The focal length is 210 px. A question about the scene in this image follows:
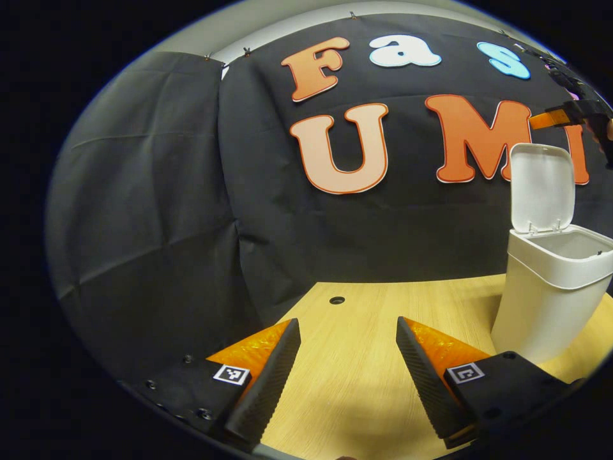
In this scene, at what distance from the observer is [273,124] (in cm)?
60.1

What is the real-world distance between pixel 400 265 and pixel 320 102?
2.059 feet

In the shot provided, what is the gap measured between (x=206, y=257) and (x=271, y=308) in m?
0.323

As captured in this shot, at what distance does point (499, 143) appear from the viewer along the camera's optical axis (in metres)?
0.319

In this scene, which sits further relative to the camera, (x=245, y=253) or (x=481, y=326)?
(x=245, y=253)

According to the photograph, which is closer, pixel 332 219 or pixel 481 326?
pixel 481 326

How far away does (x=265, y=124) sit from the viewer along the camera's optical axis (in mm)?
603

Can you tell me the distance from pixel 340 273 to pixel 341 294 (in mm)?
86

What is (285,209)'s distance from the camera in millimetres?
670

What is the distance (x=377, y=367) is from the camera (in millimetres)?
307

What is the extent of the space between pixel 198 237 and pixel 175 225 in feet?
0.302

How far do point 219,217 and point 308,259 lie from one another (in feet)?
1.143

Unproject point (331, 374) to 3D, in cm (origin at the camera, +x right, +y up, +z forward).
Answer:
(3.3, -33.3, 31.8)

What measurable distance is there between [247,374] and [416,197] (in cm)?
56.2

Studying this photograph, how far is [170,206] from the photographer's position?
1.661 ft

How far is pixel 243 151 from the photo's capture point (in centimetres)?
63.0

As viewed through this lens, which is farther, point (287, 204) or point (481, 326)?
point (287, 204)

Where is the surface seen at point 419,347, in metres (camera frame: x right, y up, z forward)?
(0.061, -0.078, 0.087)

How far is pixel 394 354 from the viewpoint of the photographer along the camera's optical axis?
32.9cm

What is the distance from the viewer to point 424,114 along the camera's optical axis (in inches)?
15.66

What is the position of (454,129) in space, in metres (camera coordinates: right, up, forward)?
(0.374, 0.314, 0.373)
